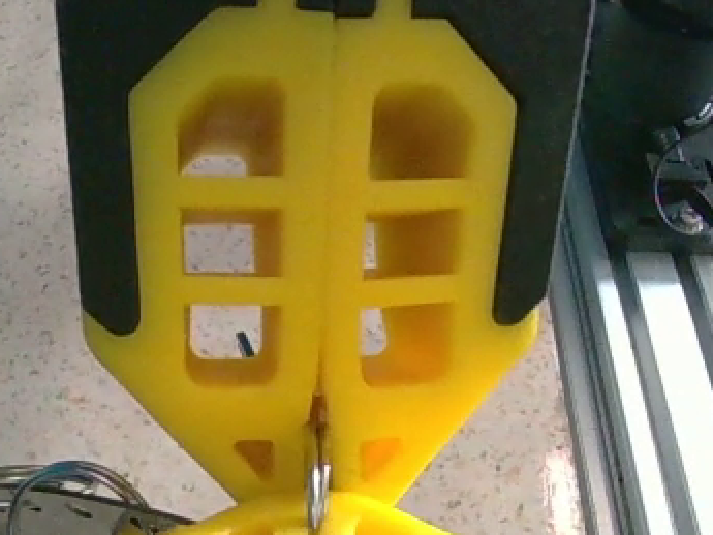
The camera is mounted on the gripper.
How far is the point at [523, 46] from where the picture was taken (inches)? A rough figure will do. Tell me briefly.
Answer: From the lens, the point at [523, 46] is about 3 inches away.
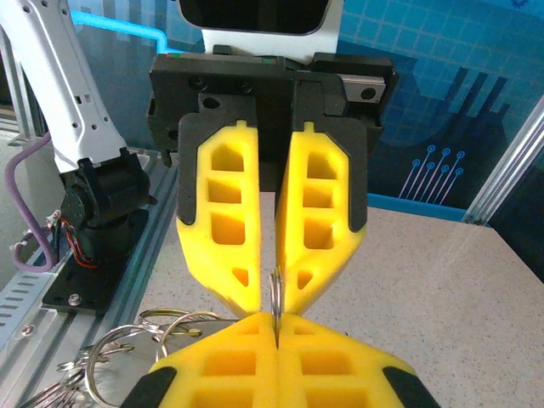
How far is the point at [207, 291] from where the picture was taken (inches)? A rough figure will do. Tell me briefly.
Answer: From the lens, the point at [207, 291] is about 18 inches away.
